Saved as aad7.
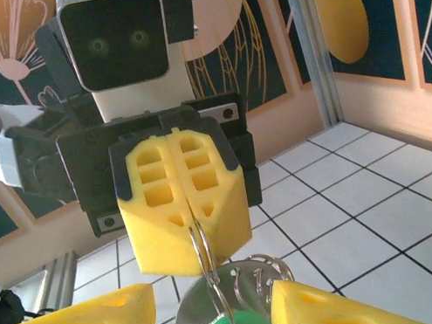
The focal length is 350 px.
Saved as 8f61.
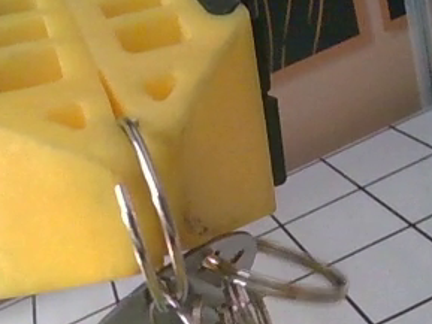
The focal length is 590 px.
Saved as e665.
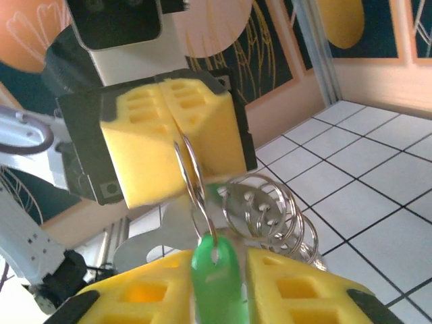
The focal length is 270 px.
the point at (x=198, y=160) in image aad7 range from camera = 14.7 cm.
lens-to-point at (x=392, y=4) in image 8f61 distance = 80.3 cm.
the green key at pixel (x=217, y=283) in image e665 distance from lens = 8.0 cm.
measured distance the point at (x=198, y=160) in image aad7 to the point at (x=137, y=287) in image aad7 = 7.2 cm.
